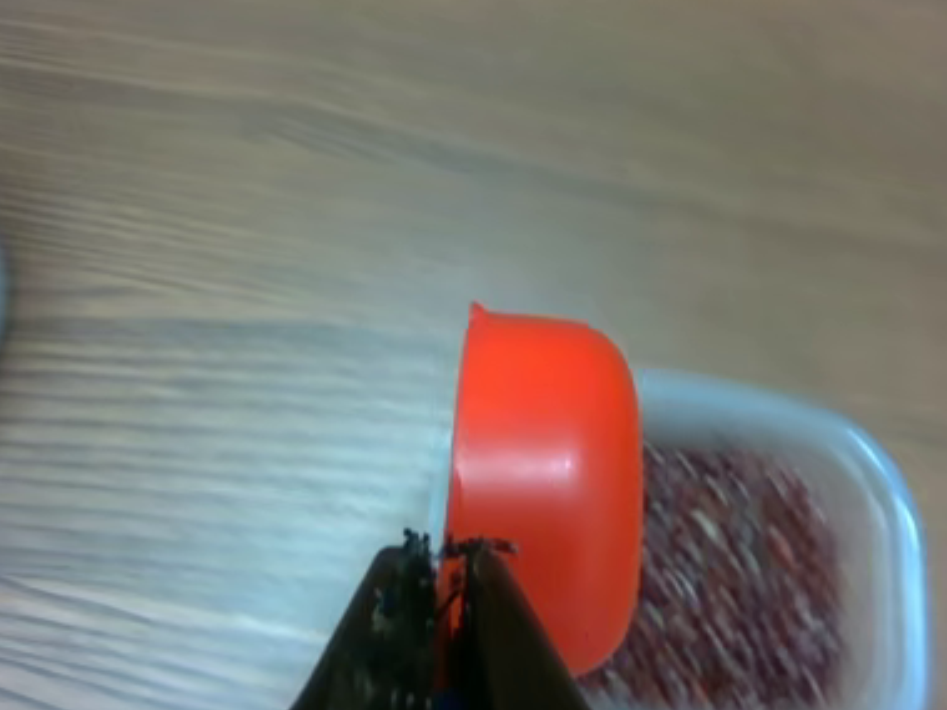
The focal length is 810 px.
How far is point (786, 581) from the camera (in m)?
0.28
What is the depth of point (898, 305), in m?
0.36
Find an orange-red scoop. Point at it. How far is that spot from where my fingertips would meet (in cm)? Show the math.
Where the fingertips would meet: at (460, 592), depth: about 9.5 cm
Orange-red scoop: at (544, 494), depth: about 12.3 cm
Ahead = object depth - fingertip depth = 12.3 - 9.5 = 2.8 cm
Right of the fingertips: about 1.3 cm
Down from the fingertips: about -0.5 cm
Total distance = sqrt(ahead^2 + right^2 + down^2) = sqrt(2.8^2 + 1.3^2 + (-0.5)^2) = 3.1 cm
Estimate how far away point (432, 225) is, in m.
0.36
